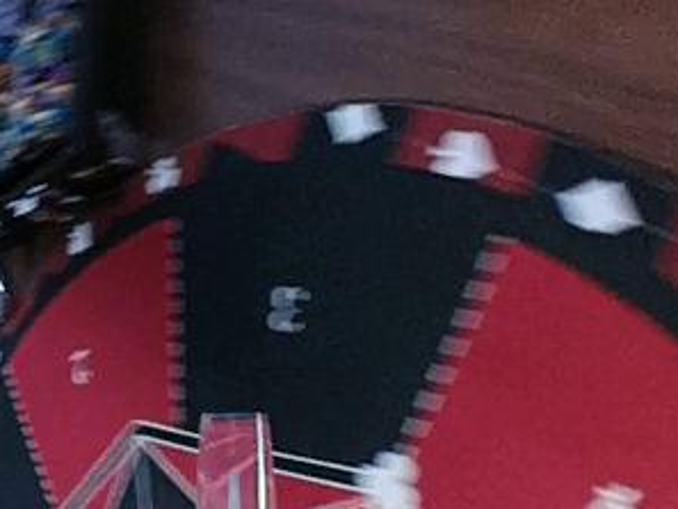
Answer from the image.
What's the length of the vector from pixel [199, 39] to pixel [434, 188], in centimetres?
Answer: 13.8
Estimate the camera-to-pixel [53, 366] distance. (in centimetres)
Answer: 31.8
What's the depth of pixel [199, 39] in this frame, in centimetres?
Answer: 29.6
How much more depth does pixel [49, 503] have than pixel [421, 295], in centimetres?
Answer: 9.7
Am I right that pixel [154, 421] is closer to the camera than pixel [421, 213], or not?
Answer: Nope.
